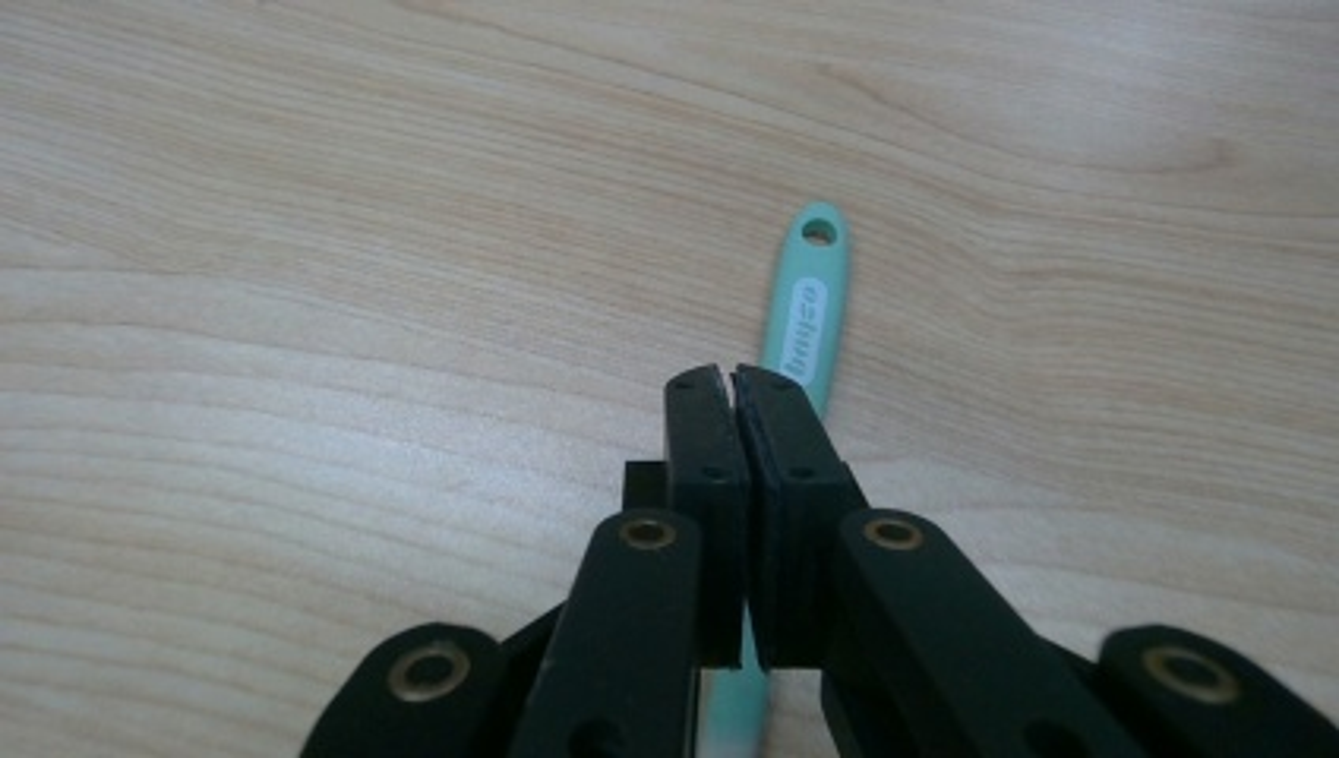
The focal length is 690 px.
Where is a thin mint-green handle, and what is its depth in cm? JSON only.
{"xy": [800, 339], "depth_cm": 14.1}
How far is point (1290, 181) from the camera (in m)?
0.158
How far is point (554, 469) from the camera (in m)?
0.138
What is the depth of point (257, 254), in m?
0.157
